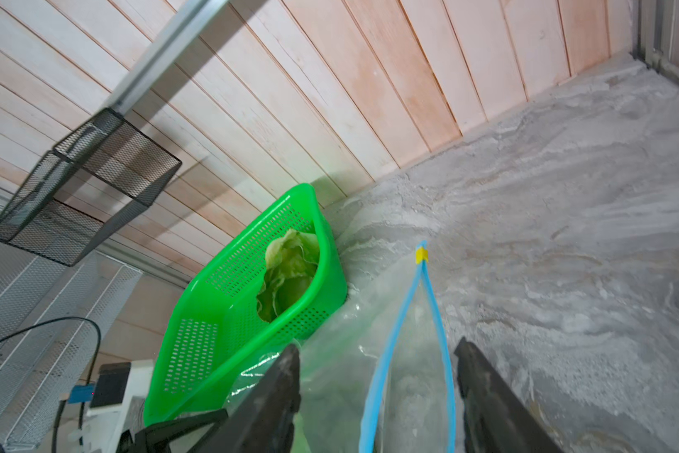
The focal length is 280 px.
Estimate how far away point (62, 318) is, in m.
0.601
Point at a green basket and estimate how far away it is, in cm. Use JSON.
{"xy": [219, 337], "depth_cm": 57.8}
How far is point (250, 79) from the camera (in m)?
0.470
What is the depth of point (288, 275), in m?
0.406
